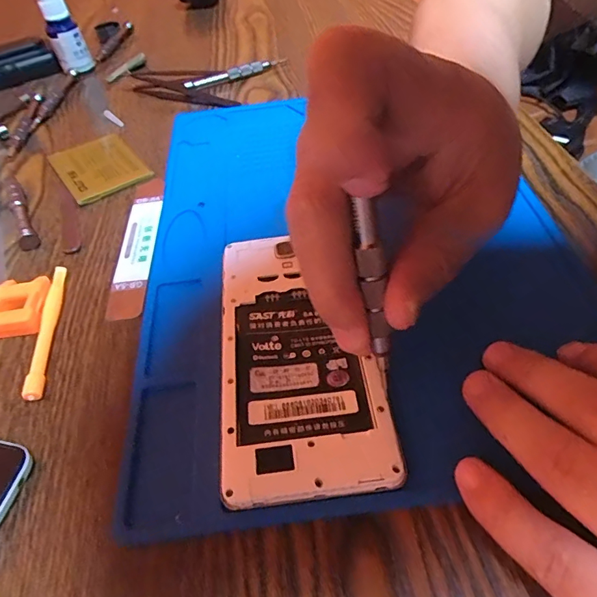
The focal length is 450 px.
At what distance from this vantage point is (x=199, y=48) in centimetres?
54.5

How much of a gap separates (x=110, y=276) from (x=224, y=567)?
0.169 m

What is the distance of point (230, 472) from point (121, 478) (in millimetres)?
47

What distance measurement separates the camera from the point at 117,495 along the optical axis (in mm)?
178

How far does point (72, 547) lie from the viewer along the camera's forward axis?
0.553 feet

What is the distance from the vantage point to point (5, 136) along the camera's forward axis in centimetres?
37.6

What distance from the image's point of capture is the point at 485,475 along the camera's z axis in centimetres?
16.0

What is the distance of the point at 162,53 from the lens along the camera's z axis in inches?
20.94

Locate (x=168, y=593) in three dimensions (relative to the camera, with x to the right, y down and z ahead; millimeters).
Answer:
(-45, 101, 156)

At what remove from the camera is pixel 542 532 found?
14.1 cm

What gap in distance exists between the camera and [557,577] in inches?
5.29

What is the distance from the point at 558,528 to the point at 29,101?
0.487 meters

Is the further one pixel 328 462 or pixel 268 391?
pixel 268 391

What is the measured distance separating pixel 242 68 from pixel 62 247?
0.244 meters

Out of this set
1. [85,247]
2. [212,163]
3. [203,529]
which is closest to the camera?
[203,529]

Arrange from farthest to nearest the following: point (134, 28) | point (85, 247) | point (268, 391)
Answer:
point (134, 28)
point (85, 247)
point (268, 391)

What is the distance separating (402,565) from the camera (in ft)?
0.524

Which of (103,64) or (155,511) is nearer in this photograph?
(155,511)

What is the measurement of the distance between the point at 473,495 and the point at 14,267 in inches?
10.77

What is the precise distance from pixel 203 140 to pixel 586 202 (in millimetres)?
266

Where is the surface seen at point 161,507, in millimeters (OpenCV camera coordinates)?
(-52, 80, 174)

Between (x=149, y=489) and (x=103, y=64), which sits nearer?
(x=149, y=489)

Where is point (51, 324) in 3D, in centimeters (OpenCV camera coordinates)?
(-12.9, 1.4, 23.6)
